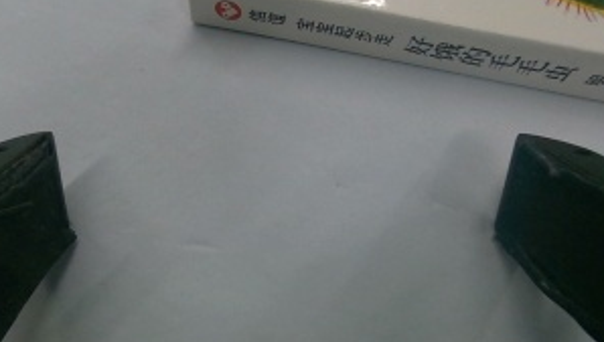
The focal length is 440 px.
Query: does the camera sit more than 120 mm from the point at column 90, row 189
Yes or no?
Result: no
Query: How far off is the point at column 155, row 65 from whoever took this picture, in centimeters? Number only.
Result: 10.7
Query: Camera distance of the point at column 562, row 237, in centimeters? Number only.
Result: 7.4
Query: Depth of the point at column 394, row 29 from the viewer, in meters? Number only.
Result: 0.105
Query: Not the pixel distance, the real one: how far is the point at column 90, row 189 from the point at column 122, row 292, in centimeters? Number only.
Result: 2.4
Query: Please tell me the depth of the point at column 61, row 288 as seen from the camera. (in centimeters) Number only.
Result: 8.6
